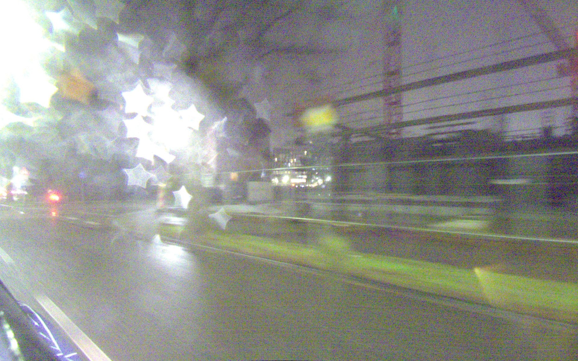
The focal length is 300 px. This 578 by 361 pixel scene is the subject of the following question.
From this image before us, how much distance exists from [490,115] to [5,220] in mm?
23258

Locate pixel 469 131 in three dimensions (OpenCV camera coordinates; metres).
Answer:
(9.67, -2.43, 15.72)

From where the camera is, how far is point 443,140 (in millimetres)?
16898

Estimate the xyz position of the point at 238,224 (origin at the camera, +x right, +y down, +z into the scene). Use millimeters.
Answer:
(-1729, 1641, 11291)

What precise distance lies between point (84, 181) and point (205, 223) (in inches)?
1209

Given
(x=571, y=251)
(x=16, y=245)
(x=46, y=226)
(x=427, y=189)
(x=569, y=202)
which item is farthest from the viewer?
(x=569, y=202)

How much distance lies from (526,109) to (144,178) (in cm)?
3434

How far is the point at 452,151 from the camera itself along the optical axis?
53.3 ft

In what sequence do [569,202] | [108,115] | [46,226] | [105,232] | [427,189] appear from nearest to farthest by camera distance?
1. [105,232]
2. [46,226]
3. [427,189]
4. [569,202]
5. [108,115]

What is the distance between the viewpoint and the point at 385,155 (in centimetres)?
1860

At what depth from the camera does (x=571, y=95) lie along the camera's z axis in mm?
12183

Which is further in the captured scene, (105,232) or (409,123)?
(409,123)

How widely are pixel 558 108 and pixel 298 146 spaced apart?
1463 centimetres

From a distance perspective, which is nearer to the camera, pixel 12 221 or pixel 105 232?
pixel 105 232

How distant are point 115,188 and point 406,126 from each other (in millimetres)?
29963

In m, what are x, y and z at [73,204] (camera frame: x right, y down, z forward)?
(-20.76, 2.39, 29.58)

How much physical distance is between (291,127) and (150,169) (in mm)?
33468

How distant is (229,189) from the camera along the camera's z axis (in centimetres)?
1299

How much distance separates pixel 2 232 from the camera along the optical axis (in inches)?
403

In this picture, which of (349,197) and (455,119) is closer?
(455,119)

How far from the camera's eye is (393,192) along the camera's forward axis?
18.2m

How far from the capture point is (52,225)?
1270 centimetres

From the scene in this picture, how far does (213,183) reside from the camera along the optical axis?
35905mm
